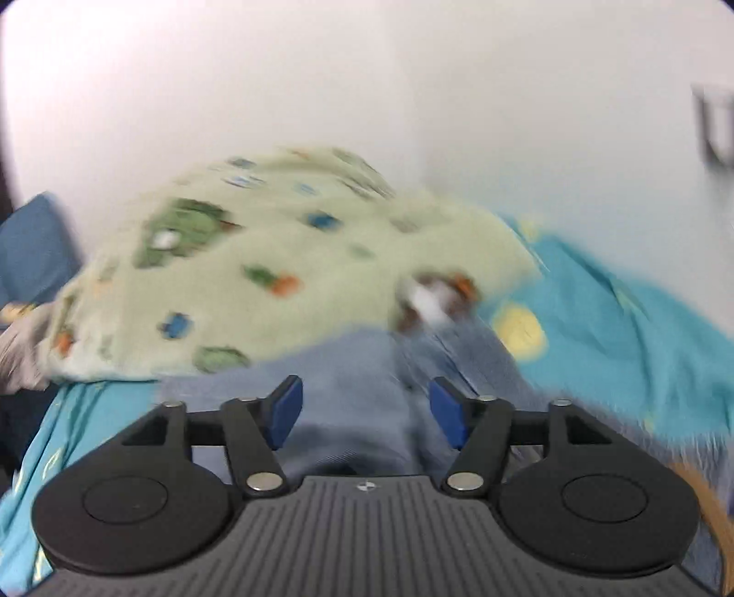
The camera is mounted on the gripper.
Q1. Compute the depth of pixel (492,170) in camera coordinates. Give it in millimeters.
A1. 695 mm

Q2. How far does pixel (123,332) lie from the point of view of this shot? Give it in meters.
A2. 0.423 m

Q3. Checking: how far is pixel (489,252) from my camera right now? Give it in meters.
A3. 0.375 m

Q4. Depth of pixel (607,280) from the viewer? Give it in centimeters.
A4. 35.5 cm

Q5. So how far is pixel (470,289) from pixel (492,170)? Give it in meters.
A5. 0.468 m

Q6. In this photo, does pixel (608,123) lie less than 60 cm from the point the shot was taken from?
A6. yep

